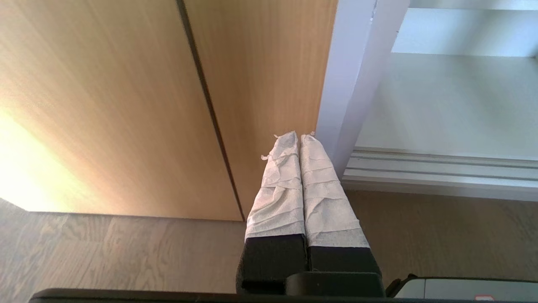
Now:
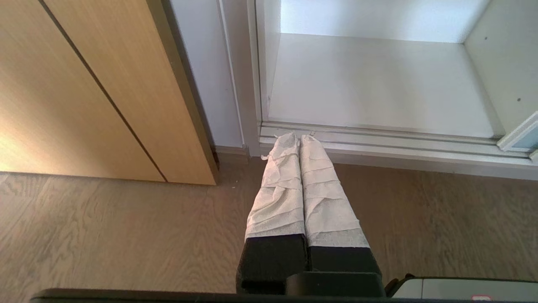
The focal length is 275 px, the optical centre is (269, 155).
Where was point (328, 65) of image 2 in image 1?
[396, 85]
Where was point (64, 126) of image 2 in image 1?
[154, 174]
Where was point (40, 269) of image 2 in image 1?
out of view
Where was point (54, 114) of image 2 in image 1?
[148, 163]
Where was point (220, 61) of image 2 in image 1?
[340, 101]
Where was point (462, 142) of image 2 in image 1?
out of view
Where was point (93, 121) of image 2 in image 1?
[190, 170]
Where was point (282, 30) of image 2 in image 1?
hidden
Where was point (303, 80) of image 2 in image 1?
[372, 102]
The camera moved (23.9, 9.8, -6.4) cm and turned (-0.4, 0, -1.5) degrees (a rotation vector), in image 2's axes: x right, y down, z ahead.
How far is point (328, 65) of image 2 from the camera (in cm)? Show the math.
In image 1: (396, 85)
Lens distortion: small
With the camera's turn undone = (396, 85) rotated by (0.4, 0, 1.5) degrees = (398, 86)
Disparity in x = 398 - 328 = 70 px
Pixels from centre = 398 - 269 = 129 px
Depth = (focal length * move right - pixels from centre * move ahead) / disparity = (275 * 23.9 - 129 * (-6.4)) / 70 = (6572.5 - (-825.6)) / 70 = 7398.1 / 70 = 105.7 cm
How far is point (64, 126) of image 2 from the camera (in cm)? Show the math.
In image 1: (154, 174)
Lens distortion: small
With the camera's turn undone = (154, 174) rotated by (0.4, 0, 1.5) degrees = (154, 169)
Disparity in x = 154 - 64 = 90 px
Pixels from centre = 154 - 269 = -115 px
Depth = (focal length * move right - pixels from centre * move ahead) / disparity = (275 * 23.9 - (-115) * (-6.4)) / 90 = (6572.5 - 736) / 90 = 5836.5 / 90 = 64.8 cm
